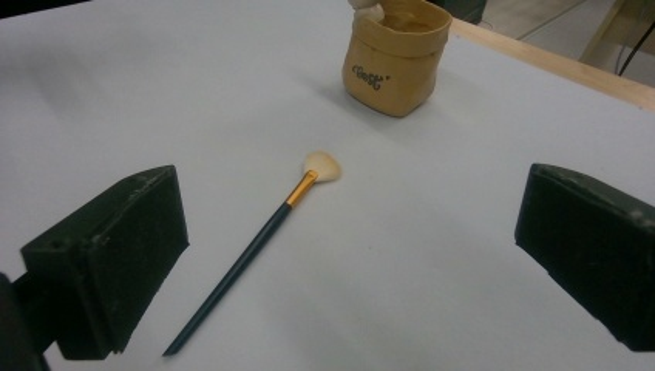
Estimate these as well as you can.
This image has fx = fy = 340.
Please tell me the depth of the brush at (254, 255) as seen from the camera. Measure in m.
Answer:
The camera is 0.203 m from the brush at (254, 255).
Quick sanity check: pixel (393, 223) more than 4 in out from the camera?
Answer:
yes
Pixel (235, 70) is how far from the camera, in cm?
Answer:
It's about 35.4 cm away.
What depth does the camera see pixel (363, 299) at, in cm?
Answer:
18.7 cm from the camera.
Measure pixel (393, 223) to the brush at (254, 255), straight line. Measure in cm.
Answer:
~9.2 cm
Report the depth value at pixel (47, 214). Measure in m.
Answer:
I'd estimate 0.225 m.
